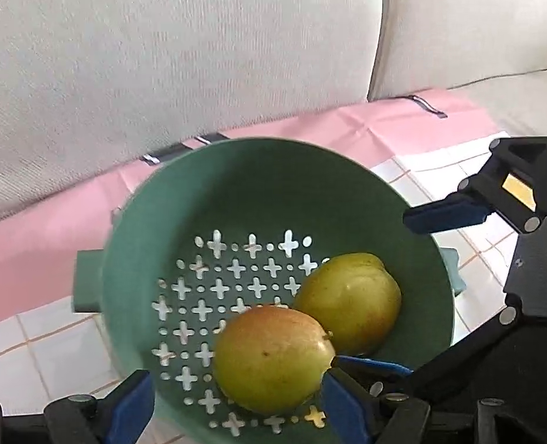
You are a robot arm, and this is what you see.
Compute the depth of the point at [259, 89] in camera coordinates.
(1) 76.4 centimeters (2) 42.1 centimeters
2
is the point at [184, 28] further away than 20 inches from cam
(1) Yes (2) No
2
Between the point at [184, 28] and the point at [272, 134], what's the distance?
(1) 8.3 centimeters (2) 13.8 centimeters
2
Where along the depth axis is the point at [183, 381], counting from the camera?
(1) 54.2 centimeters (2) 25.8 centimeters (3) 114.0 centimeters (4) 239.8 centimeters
2
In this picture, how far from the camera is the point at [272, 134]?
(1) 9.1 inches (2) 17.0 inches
2
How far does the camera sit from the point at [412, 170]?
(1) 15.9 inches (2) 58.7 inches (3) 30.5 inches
1
